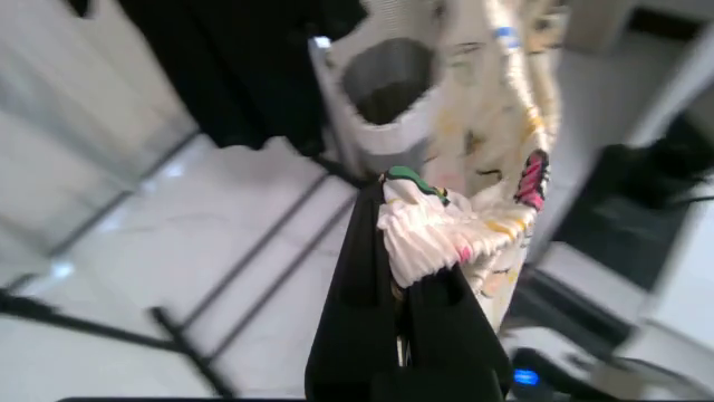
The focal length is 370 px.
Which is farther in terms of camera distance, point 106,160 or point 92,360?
point 106,160

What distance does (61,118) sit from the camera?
1110mm

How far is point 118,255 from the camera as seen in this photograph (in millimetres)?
1258

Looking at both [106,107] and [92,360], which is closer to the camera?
[92,360]

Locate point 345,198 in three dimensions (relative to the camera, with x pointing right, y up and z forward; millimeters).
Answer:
(-30, 14, 1217)

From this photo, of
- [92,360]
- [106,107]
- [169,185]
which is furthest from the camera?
[169,185]

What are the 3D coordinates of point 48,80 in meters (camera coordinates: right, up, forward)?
(-0.902, 0.359, 1.056)

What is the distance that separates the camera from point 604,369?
432mm

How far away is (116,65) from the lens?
117.9 centimetres

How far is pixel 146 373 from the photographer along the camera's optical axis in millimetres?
1027

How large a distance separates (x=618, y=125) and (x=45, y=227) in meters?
1.964

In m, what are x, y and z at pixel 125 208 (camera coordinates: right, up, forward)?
(-0.862, -0.022, 1.354)

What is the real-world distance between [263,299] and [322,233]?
26.7 centimetres

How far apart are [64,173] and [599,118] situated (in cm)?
180.4

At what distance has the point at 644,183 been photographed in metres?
0.533

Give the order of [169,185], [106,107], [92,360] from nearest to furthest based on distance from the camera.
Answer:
[92,360] → [106,107] → [169,185]

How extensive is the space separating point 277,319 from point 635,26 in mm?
1677

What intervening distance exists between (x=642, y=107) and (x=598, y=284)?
103.5cm

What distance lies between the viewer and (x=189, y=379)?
998mm

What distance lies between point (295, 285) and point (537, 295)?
2.448ft

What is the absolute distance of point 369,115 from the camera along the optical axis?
1.251 meters

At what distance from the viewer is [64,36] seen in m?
1.036

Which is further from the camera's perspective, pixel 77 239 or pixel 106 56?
pixel 77 239
